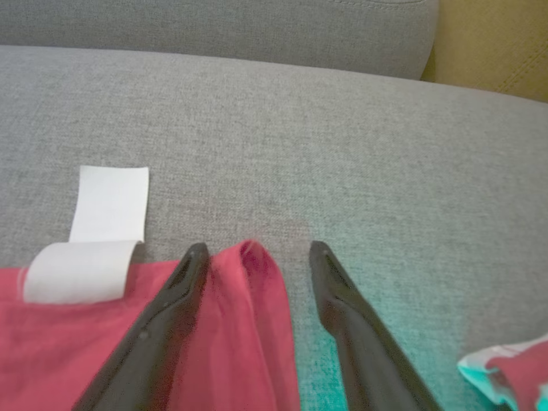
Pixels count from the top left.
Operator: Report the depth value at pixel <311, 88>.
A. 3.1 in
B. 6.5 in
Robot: B. 6.5 in
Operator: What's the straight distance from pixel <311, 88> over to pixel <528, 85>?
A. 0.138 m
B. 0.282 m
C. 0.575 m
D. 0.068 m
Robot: B. 0.282 m
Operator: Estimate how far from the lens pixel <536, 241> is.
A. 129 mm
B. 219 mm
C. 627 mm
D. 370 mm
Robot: A. 129 mm
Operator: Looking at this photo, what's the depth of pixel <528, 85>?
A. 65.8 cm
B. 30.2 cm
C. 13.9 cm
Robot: B. 30.2 cm
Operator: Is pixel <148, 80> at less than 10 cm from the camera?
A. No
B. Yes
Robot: A. No
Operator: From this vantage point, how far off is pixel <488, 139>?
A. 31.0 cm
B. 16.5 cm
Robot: B. 16.5 cm
